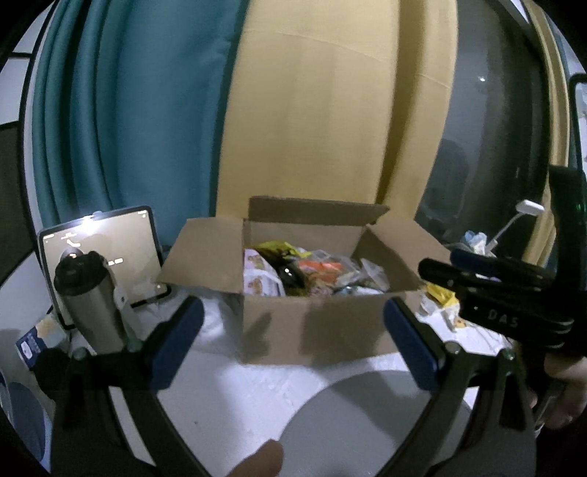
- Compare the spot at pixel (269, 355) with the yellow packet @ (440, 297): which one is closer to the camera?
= spot at pixel (269, 355)
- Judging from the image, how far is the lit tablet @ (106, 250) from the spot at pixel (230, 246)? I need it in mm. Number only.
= 228
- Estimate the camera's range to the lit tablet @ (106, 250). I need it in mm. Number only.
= 288
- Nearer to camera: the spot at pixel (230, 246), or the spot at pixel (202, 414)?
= spot at pixel (202, 414)
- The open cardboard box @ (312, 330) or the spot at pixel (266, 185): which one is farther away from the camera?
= spot at pixel (266, 185)
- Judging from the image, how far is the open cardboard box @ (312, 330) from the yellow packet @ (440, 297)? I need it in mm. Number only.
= 339
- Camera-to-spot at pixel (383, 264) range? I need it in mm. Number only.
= 419
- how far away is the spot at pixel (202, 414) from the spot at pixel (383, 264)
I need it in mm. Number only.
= 402
